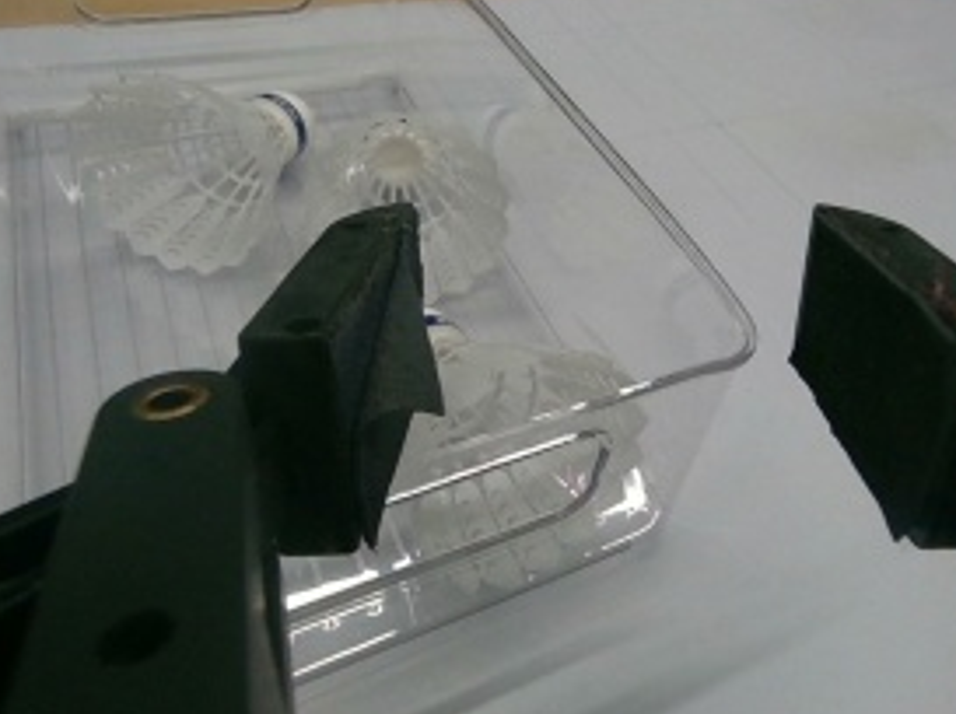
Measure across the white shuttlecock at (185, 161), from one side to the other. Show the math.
Real size ~ 6.0 cm
Edge pixels: (172, 268), (196, 84)
Apparent size = sqrt((196 - 172)**2 + (268 - 84)**2) = 186 px
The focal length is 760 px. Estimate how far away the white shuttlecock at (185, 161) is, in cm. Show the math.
Depth = focal length * real size / apparent size = 760 * 6.0 / 186 = 24.5 cm
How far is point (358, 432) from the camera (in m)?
0.083
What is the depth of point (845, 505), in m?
0.225
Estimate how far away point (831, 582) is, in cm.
20.7
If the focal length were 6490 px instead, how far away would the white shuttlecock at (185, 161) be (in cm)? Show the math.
Depth = focal length * real size / apparent size = 6490 * 6.0 / 186 = 209.4 cm
